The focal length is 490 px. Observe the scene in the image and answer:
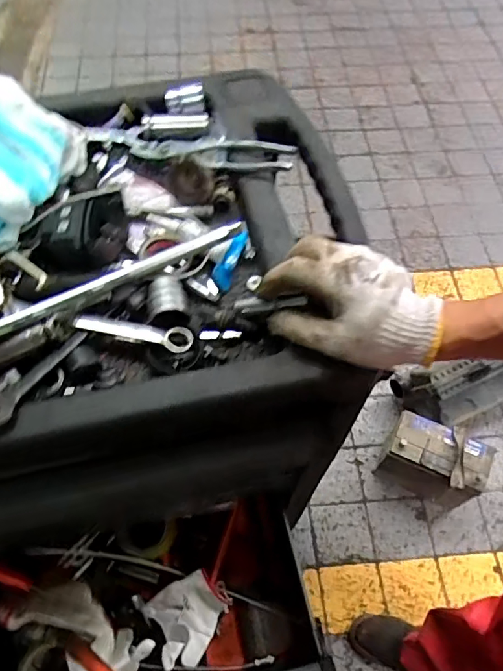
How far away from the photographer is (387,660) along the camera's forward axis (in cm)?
112.6

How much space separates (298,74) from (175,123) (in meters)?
1.978

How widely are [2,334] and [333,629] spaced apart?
111.4cm

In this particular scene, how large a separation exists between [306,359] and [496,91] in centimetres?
241.3

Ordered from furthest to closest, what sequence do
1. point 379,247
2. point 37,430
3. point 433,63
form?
point 433,63 → point 379,247 → point 37,430

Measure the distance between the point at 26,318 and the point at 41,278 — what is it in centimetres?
4.3

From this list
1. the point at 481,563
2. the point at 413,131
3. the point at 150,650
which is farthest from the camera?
the point at 413,131

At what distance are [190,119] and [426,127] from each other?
1.914 meters

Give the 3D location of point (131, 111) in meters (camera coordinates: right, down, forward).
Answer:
(-0.151, -0.280, 0.635)

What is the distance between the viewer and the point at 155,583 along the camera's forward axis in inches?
33.56

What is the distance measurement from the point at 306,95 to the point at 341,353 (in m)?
2.157

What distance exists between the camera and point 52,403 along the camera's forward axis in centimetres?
43.7

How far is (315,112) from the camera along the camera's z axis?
2.210 meters

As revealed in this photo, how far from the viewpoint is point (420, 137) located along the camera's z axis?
7.148ft

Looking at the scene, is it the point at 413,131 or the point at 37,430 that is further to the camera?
the point at 413,131

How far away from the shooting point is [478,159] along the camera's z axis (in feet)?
6.873

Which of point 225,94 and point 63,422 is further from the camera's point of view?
point 225,94

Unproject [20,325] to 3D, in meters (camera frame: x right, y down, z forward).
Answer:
(-0.215, -0.009, 0.456)

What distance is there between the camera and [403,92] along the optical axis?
2327 mm

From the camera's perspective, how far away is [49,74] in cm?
229.2

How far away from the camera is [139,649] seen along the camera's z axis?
0.788 metres

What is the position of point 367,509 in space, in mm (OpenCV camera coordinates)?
(317, 473, 1329)

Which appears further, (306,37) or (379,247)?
(306,37)
